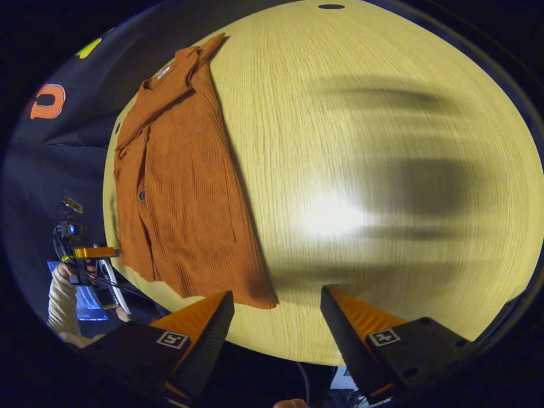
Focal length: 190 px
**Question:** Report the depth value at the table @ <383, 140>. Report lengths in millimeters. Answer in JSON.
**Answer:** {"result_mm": 122}

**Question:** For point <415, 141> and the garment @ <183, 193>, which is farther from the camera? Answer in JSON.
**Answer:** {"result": "garment @ <183, 193>"}

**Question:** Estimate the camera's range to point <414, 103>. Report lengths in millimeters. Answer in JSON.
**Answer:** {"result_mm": 103}

